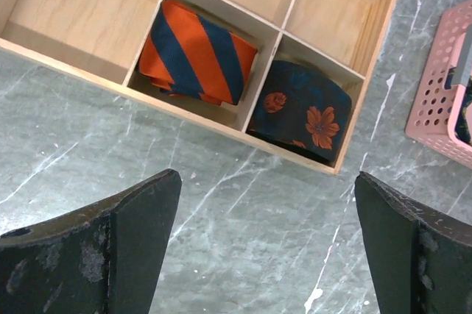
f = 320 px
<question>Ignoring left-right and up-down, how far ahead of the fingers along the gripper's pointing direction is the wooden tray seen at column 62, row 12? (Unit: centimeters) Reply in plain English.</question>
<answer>Counting only the direction the gripper points, the wooden tray seen at column 62, row 12 is ahead of the jaw tips by 18.3 cm.</answer>
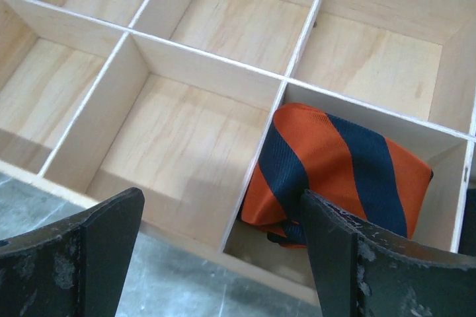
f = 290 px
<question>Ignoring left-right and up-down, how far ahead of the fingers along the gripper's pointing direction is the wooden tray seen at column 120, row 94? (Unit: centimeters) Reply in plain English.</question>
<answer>Counting only the direction the gripper points, the wooden tray seen at column 120, row 94 is ahead of the jaw tips by 8.2 cm.</answer>
